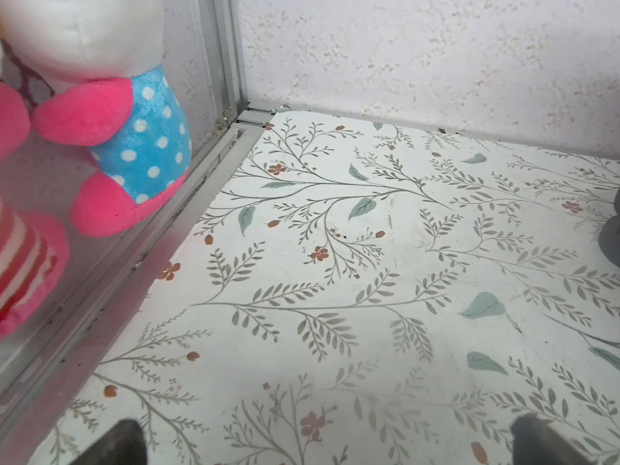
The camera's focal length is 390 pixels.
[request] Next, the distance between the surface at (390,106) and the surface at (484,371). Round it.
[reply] Somewhere around 30 centimeters.
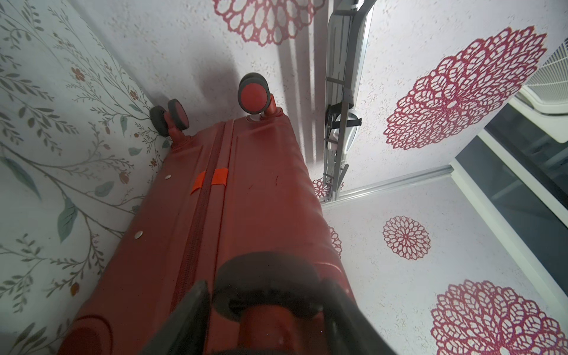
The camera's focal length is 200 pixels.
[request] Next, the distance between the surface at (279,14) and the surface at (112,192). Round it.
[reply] Somewhere around 35 centimeters.
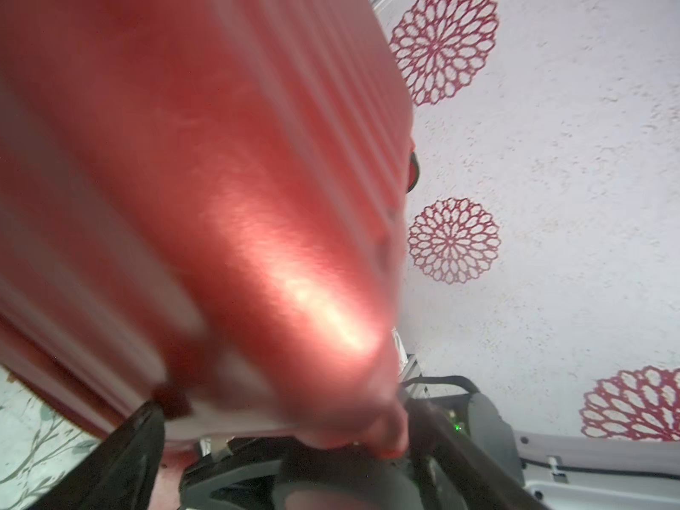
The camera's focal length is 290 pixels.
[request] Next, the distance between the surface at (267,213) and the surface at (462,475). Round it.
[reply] Somewhere around 7 centimeters.
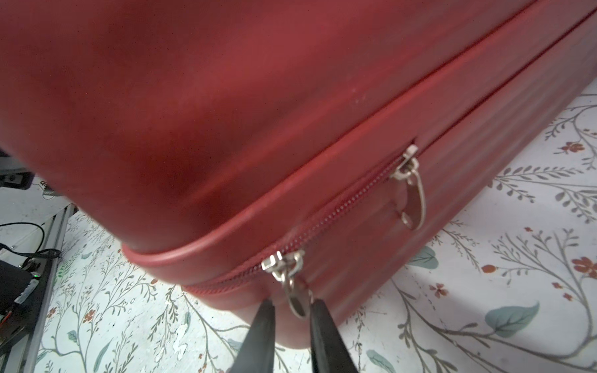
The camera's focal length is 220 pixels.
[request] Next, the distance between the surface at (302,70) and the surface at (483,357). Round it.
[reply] Somewhere around 18 centimeters.
